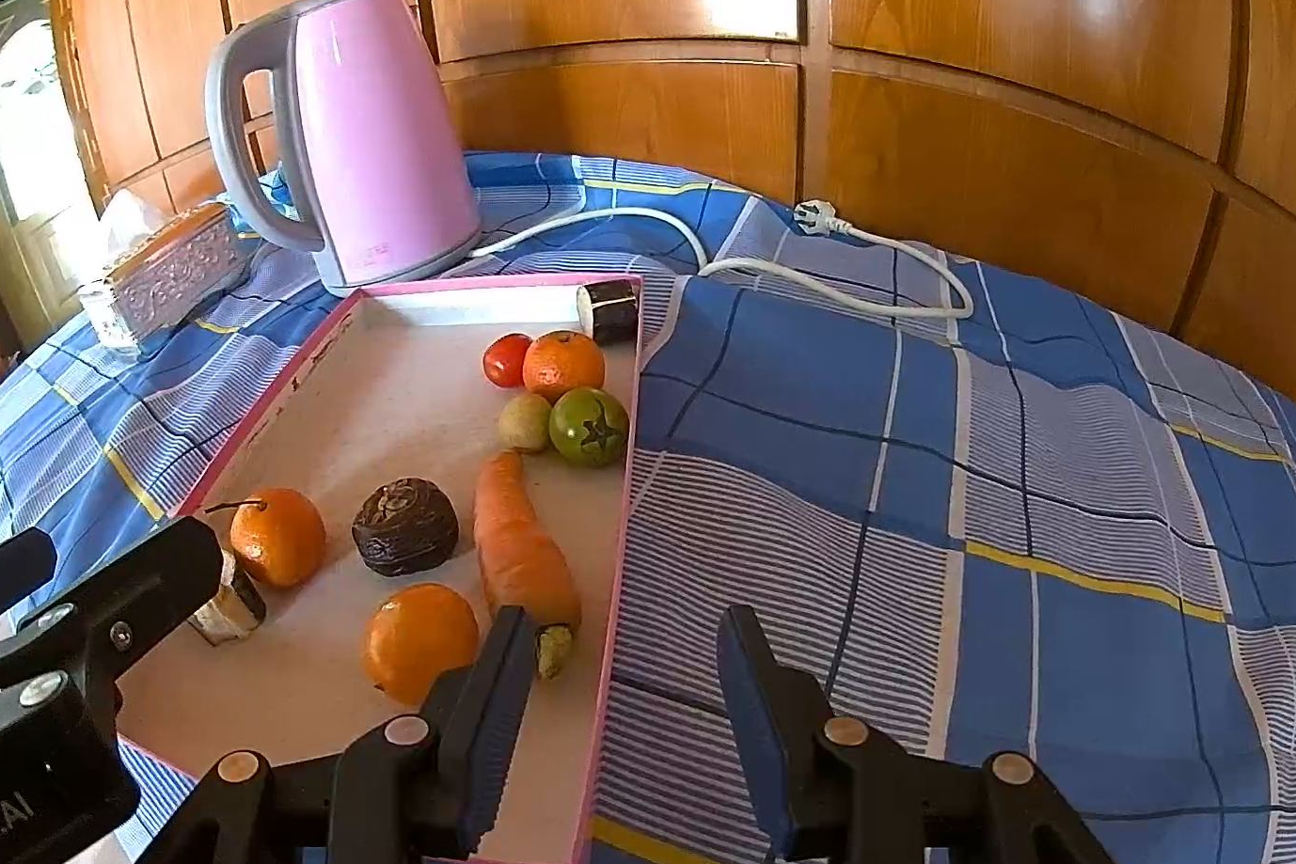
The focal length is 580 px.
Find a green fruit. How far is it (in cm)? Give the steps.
Location: (587, 422)
Edges: (548, 427), (628, 427)
Size in pixels = 628 - 548 = 80 px
True size ~ 3.2 cm
Distance = focal length * true size / size in pixels = 580 * 3.2 / 80 = 23.2 cm
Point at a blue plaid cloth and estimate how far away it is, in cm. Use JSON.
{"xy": [1041, 528], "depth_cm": 20.7}
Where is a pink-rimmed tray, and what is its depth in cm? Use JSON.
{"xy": [383, 397], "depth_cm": 28.9}
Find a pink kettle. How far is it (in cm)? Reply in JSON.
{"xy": [372, 159], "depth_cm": 33.5}
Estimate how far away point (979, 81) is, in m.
0.309
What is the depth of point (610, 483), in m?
0.234
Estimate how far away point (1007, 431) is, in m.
0.249
